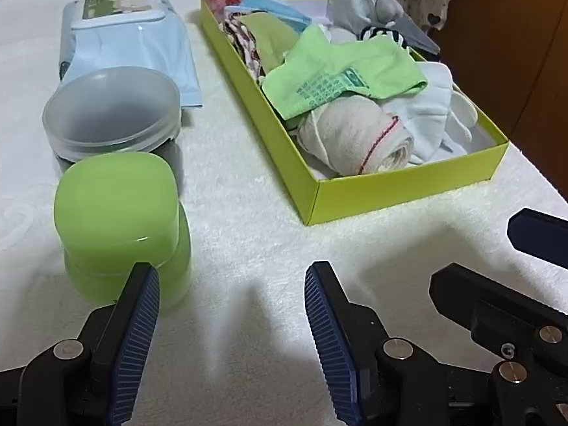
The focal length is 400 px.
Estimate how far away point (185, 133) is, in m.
0.264
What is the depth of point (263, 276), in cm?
18.9
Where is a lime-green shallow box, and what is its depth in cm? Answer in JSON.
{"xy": [398, 186], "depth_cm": 20.7}
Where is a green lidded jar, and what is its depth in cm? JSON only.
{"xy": [120, 234], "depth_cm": 13.4}
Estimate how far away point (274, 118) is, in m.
0.225
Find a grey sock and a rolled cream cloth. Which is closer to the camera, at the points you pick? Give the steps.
Grey sock: pixel (361, 0), depth ~ 30.0 cm
Rolled cream cloth: pixel (353, 133), depth ~ 20.2 cm
Depths: 20.2 < 30.0
Closer: rolled cream cloth
